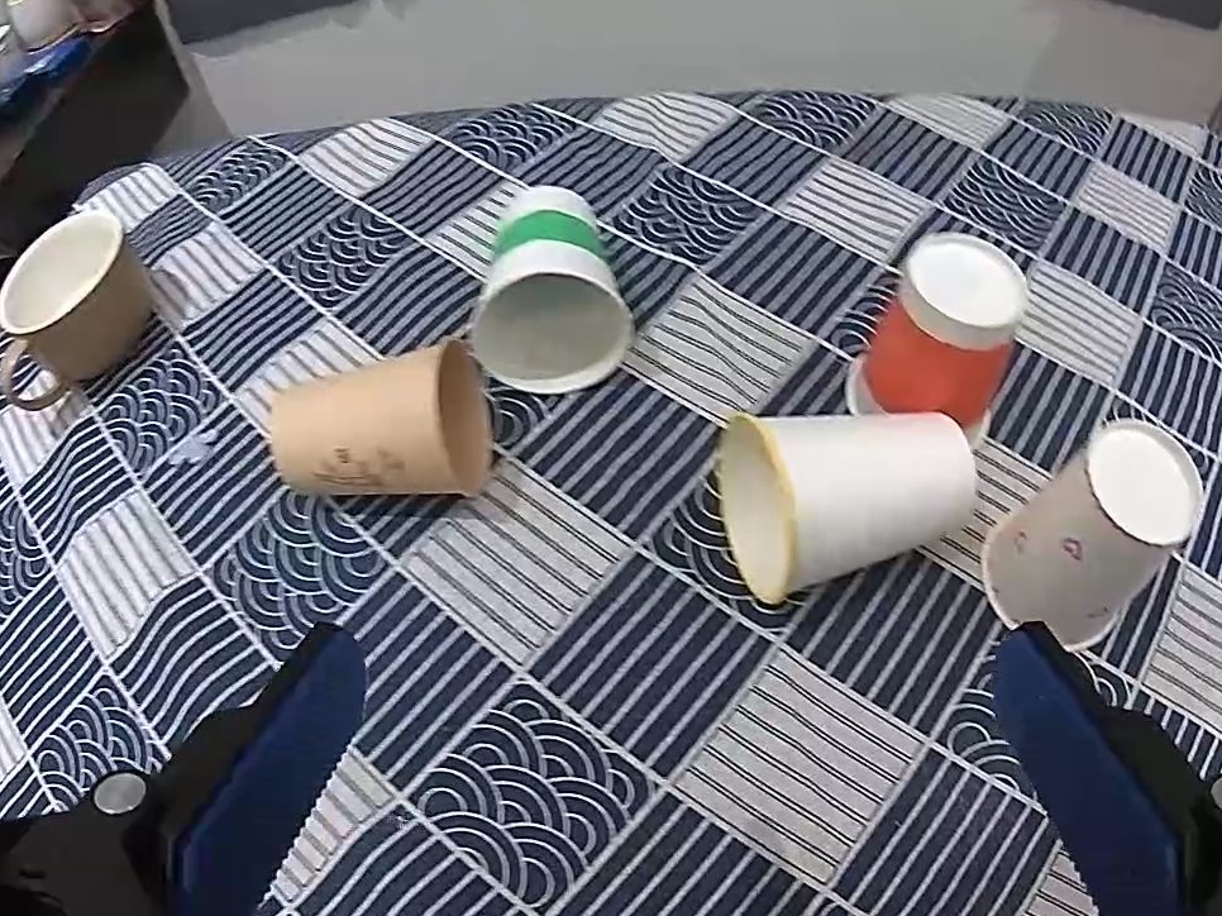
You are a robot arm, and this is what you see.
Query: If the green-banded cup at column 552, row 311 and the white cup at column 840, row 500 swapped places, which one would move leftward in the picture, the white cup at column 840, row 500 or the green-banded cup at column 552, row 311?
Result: The white cup
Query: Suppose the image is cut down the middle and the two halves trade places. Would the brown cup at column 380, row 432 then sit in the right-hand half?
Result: Yes
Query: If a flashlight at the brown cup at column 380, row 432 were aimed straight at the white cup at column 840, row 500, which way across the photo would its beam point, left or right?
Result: Right
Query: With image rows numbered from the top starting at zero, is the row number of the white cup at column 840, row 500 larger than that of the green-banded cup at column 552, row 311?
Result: Yes
